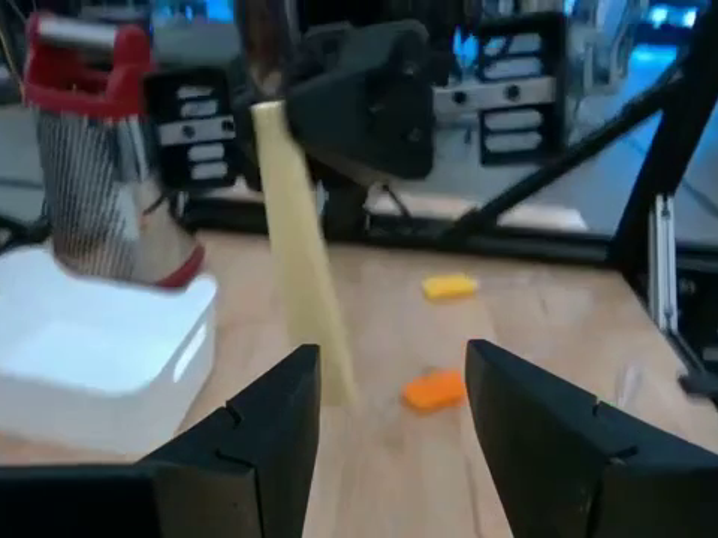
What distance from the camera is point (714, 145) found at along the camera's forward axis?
388.5 centimetres

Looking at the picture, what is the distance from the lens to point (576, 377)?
1.492 feet

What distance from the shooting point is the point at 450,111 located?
19.4 centimetres

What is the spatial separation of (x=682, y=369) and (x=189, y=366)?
45.8 centimetres

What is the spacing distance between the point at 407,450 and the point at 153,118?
0.290 m

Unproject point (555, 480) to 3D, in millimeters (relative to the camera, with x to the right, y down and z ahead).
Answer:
(28, 31, 70)

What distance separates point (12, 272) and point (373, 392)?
12.96 inches

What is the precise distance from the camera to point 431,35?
20.0 cm

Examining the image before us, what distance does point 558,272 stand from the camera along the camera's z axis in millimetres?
610

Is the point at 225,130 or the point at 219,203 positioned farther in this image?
the point at 219,203

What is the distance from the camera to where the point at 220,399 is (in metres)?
0.398

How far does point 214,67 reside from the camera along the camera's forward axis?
21.1cm

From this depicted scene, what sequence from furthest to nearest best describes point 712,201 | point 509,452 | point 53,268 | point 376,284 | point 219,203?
point 712,201
point 219,203
point 376,284
point 53,268
point 509,452

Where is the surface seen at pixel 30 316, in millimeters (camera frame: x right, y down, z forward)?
(-299, 43, 428)

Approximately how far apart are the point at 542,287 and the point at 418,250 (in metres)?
0.156

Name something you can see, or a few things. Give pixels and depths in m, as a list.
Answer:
- handle [301,247]: 0.147 m

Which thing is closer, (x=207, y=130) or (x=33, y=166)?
(x=207, y=130)

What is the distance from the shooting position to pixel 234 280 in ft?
1.785
